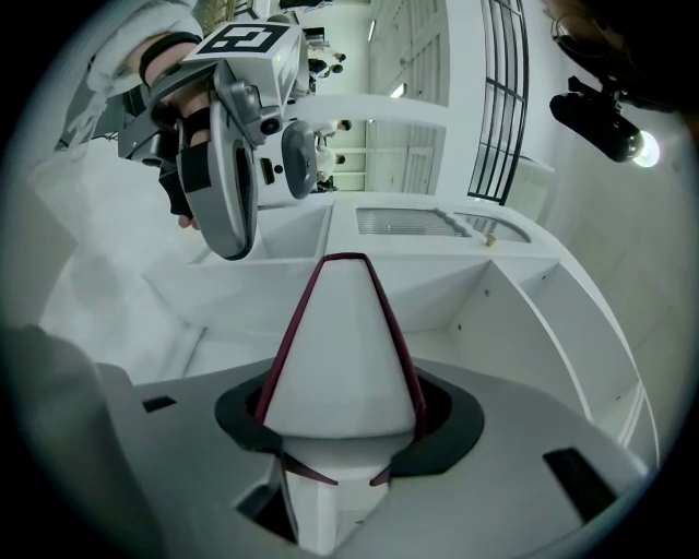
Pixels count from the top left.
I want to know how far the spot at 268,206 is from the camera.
Relative to the camera, the spot at 268,206 sits at a depth of 1085 millimetres.
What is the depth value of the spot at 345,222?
The spot at 345,222 has a depth from the camera of 344 millimetres.
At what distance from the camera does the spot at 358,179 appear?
The camera is separated from the spot at 358,179 by 5229 millimetres.
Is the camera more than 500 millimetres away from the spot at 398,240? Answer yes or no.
no
